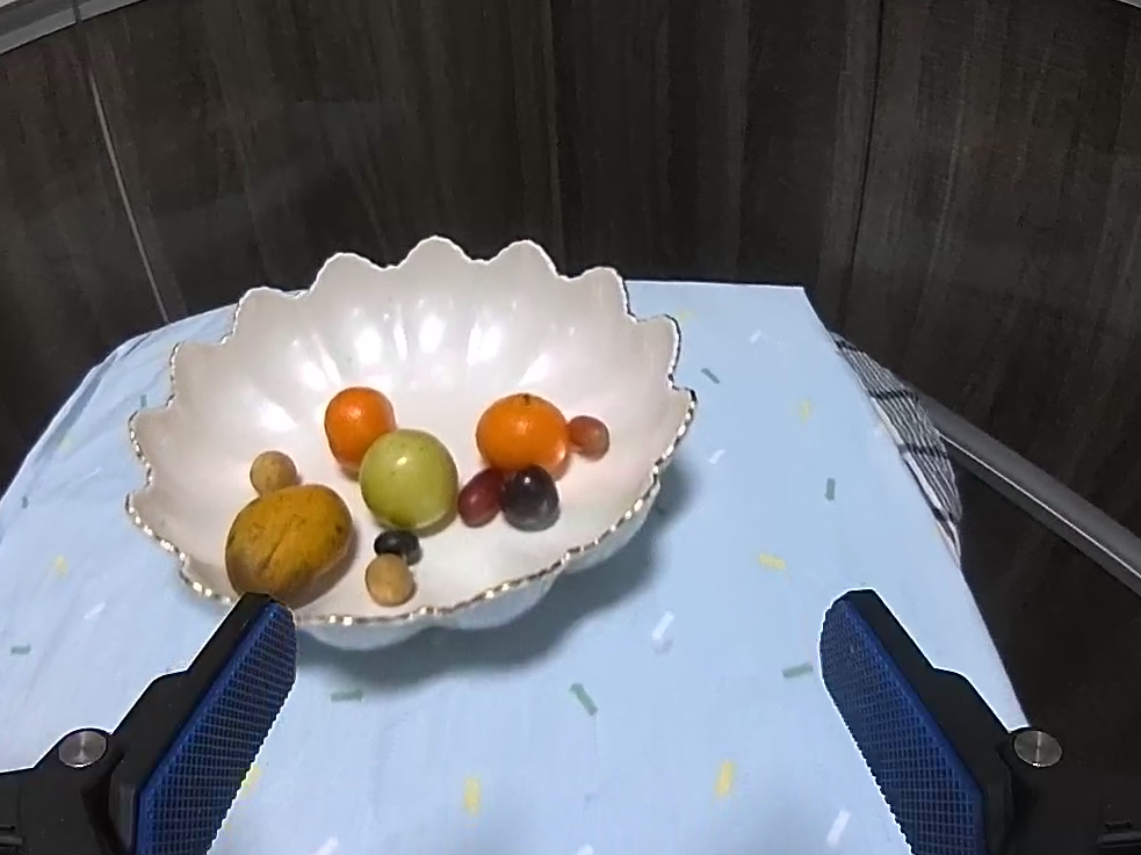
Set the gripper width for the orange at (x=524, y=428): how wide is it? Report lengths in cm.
I'd estimate 4.5 cm.
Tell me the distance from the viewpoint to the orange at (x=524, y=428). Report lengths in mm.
That's 347 mm.
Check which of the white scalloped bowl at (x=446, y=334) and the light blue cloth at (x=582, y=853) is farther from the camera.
I'd go with the white scalloped bowl.
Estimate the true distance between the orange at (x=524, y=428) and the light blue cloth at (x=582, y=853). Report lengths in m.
I get 0.197 m.
